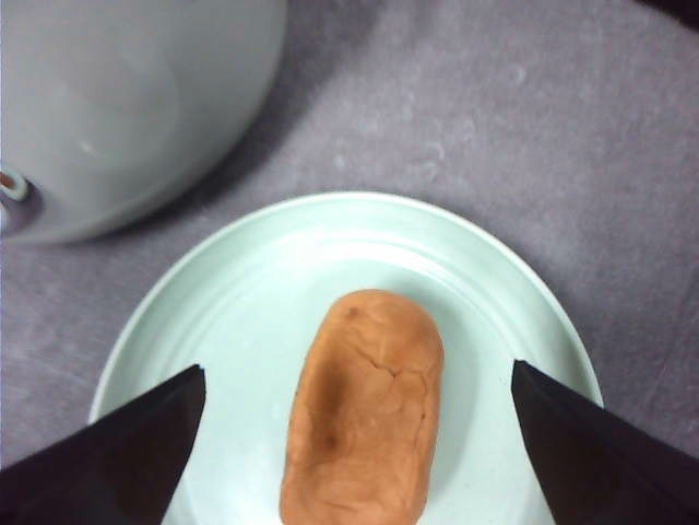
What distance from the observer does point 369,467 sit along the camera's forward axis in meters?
0.154

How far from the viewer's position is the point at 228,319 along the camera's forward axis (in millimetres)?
234

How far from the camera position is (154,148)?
21.6 cm

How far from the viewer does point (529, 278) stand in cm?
19.9

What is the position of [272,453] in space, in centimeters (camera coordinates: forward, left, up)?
(21.2, 3.7, -8.2)

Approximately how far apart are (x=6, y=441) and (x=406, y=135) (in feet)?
0.822

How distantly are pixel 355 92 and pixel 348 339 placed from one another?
16.8 centimetres

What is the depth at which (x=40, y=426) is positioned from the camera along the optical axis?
0.774ft

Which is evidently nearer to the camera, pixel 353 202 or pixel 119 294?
pixel 353 202

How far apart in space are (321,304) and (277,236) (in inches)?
1.51

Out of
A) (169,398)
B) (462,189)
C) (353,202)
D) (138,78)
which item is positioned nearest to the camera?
(169,398)

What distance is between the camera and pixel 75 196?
21.4 cm

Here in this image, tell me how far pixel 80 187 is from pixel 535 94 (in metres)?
0.227

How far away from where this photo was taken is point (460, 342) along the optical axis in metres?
0.215

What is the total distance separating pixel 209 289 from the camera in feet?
0.766

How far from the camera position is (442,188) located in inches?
9.90

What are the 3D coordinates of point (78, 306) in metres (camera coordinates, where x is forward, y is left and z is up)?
(0.258, 0.146, -0.024)

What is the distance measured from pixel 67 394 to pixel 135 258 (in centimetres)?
7.3

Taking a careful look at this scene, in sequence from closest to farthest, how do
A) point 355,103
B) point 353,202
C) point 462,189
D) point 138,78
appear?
point 138,78 < point 353,202 < point 462,189 < point 355,103

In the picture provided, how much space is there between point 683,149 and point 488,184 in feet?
0.304

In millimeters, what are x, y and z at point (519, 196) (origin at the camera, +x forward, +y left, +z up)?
(243, -79, 32)

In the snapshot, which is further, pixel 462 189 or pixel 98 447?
pixel 462 189
